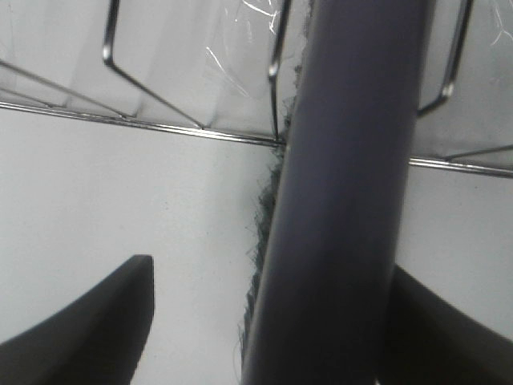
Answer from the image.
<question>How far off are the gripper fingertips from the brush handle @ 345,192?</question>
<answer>1.7 in.</answer>
